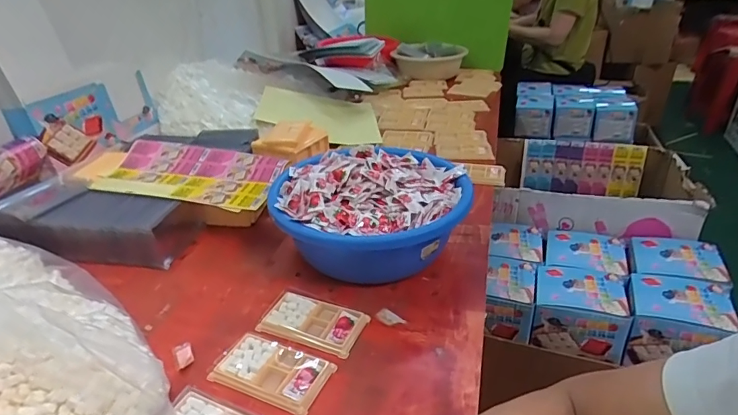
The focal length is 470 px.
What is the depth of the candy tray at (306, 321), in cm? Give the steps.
Opposite edges: (270, 308), (358, 337)
Actual size: about 12.8 cm
Size in pixels = sqrt((358 - 270)^2 + (337 - 308)^2) = 93 px
Distance from the camera = focal length * actual size / size in pixels = 470 * 12.8 / 93 = 64.7 cm
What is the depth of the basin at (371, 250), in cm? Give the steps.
Opposite edges: (278, 226), (470, 179)
Actual size: about 32.7 cm
Size in pixels = sqrt((470 - 278)^2 + (226 - 179)^2) = 198 px
Distance from the camera = focal length * actual size / size in pixels = 470 * 32.7 / 198 = 77.6 cm
